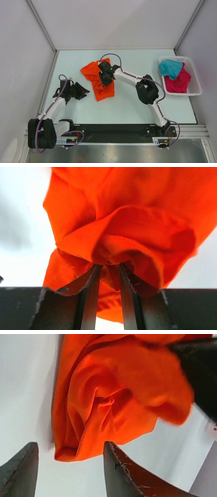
> From where the camera sits, does the shirt located at (118,366) lie nearer than point (131,430)? Reply YES or NO.
YES
> Estimate the distance from the camera to point (153,464). Give it in millimeters. A rough figure will do. Leave out the unit.
495
> At what distance from the camera does point (216,386) appear? Give it in millimeters. A rough figure will do. Leave out the unit.
223
> Quick one: point (117,412) nearer the lens than point (204,493)? Reply YES or NO.
YES
